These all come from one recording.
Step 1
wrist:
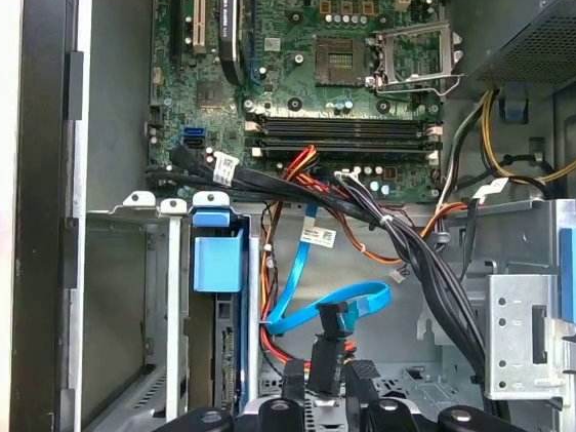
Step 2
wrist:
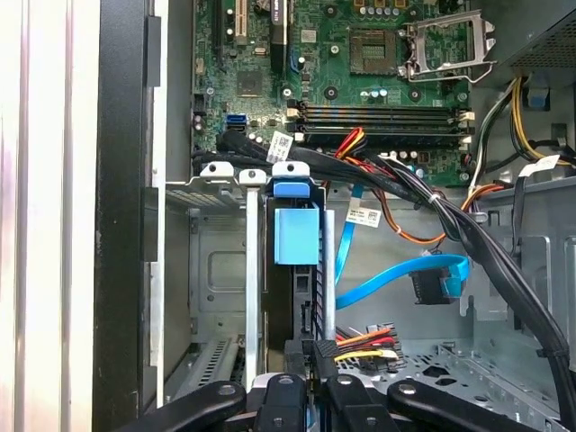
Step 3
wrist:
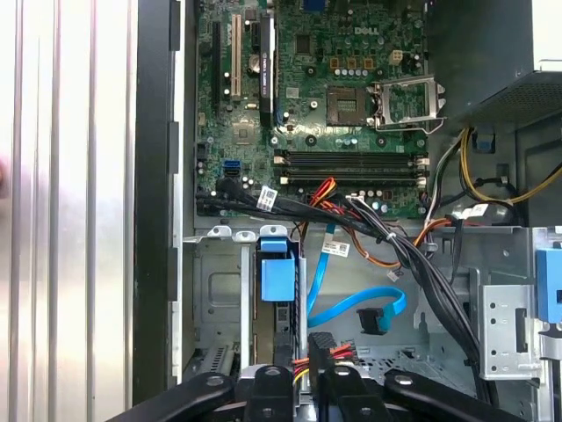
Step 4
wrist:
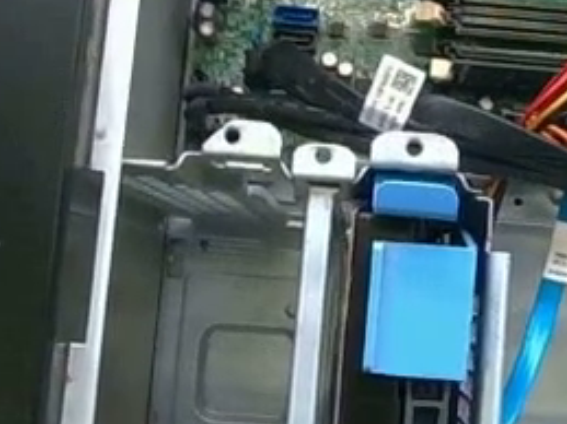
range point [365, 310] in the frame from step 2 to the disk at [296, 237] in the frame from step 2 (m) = 0.189
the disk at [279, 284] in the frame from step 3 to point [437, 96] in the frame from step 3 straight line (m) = 0.264
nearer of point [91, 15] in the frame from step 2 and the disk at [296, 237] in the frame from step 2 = disk at [296, 237] in the frame from step 2
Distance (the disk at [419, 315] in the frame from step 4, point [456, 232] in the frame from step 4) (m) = 0.020
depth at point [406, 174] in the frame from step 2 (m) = 0.260
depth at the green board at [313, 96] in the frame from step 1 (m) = 0.349
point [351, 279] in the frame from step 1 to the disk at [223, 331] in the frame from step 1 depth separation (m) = 0.155
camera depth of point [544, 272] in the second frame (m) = 0.232
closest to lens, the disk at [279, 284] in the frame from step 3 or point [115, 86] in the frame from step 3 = disk at [279, 284] in the frame from step 3
